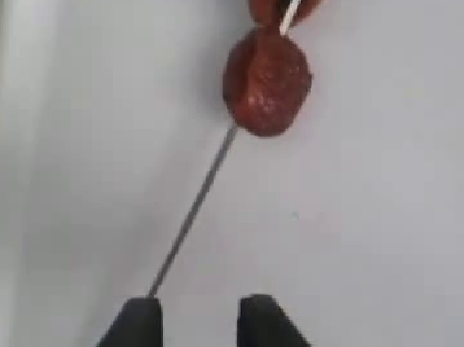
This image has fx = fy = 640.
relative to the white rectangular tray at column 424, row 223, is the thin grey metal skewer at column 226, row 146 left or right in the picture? left
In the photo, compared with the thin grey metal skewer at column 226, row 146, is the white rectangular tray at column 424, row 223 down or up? down
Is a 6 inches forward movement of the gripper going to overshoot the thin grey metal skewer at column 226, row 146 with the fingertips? yes
